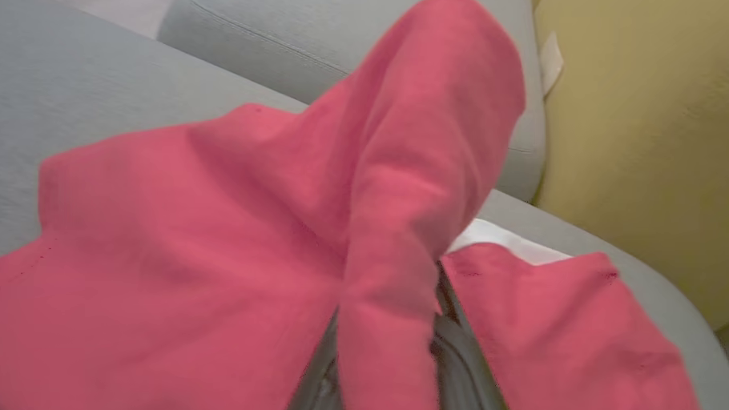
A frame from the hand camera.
farther object (point 457,396 | point 661,66) - point 661,66
depth at point 589,105 - 54 cm
range point 145,11 to point 1,57 - 102 cm
point 145,11 camera depth - 113 cm
point 533,219 or point 1,57 in front - point 1,57
estimated depth of point 235,80 - 37 cm
